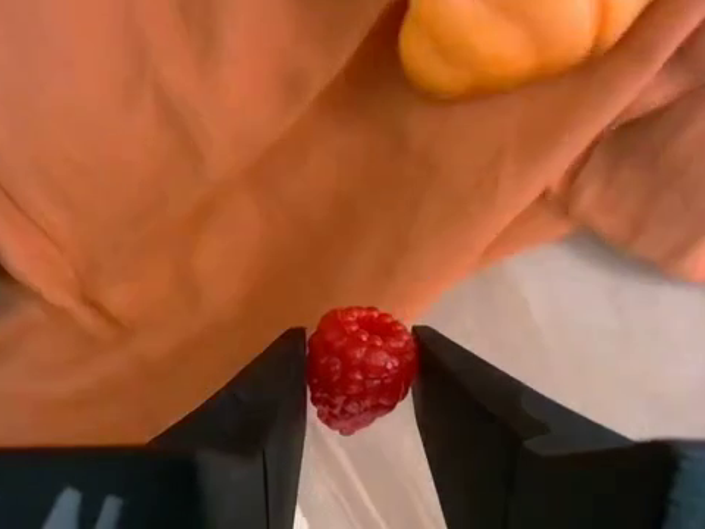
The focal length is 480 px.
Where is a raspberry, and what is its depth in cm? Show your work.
Pixel: (363, 350)
Endpoints: (362, 307), (362, 426)
Span in pixels = 426 - 307 = 119 px
Real span ≈ 2.4 cm
Depth = focal length × real span / span in pixels = 480 × 2.4 / 119 = 9.7 cm
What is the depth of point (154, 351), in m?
0.144
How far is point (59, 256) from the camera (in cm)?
14.5
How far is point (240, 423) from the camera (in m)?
0.064
